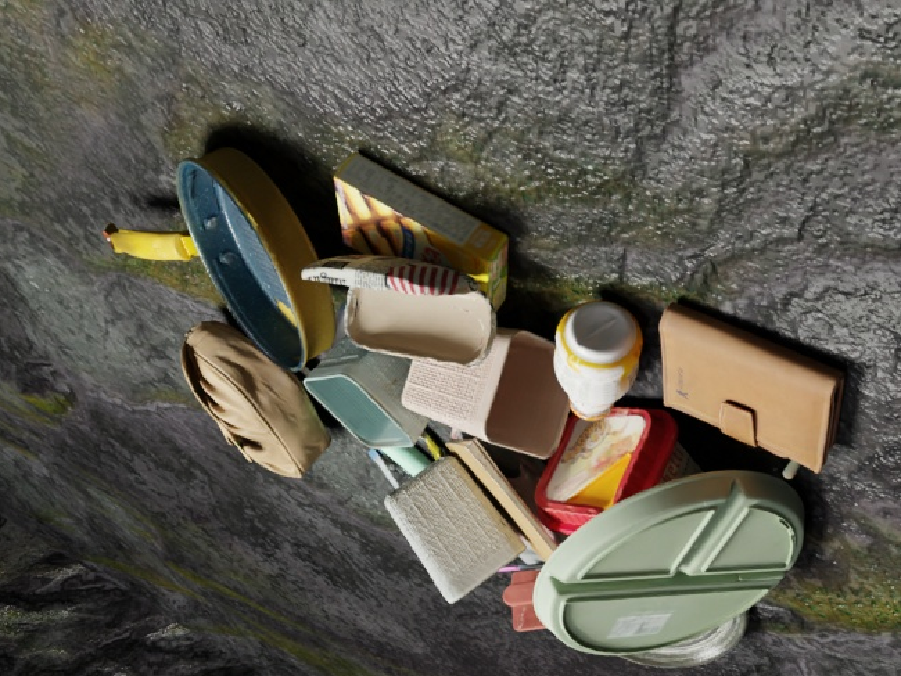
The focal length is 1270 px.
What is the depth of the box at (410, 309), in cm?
96.7
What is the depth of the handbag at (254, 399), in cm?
139.7
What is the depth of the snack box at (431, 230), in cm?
97.5
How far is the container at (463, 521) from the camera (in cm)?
121.1
